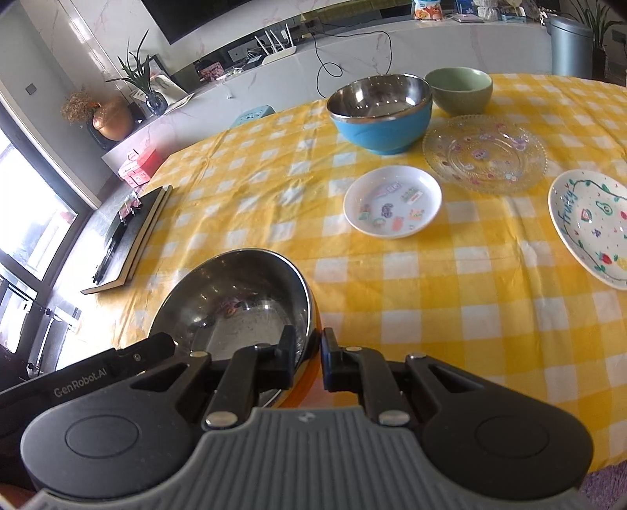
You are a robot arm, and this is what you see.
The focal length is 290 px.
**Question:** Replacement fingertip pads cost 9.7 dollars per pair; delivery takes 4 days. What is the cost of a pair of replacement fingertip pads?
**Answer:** 9.7 dollars

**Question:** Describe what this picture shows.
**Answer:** A robot gripper reaches over a table with a yellow and white checked tablecloth, where several bowls and plates and some notebooks are laid out in a bright room.

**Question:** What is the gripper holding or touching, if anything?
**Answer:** The rim of a metal-lined bowl

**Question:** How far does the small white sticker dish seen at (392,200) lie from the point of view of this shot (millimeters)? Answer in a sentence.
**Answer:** The small white sticker dish seen at (392,200) lies at roughly 280 millimeters from the camera.

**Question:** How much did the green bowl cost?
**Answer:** Can't tell from the photo

